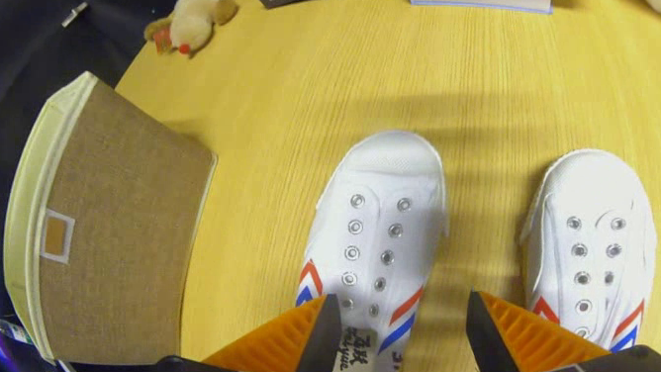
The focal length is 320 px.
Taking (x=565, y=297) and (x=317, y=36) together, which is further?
(x=317, y=36)

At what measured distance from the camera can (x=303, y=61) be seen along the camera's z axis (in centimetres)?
34.5

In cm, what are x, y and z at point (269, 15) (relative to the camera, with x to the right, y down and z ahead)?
(-10.7, -28.9, 42.5)

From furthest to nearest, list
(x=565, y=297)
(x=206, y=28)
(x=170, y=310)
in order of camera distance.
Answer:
1. (x=206, y=28)
2. (x=170, y=310)
3. (x=565, y=297)

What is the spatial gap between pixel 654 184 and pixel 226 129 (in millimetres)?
417

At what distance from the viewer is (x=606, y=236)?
0.126 metres

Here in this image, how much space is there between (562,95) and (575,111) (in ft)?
0.067

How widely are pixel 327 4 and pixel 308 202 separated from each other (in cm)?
31.4

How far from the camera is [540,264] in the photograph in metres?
0.142

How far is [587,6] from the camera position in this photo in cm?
22.0

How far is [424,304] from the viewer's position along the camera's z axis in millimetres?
205

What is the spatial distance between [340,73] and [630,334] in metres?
0.347

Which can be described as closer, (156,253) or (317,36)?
(156,253)

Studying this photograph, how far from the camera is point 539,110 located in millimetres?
212

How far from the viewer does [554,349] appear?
75 millimetres

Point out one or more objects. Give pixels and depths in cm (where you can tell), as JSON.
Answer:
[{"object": "round yellow wooden table", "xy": [653, 97], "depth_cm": 16.5}, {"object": "brown fabric storage box", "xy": [109, 235]}]

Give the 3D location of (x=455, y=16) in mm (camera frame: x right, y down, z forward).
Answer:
(124, -210, 284)

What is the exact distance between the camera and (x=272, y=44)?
38.5cm
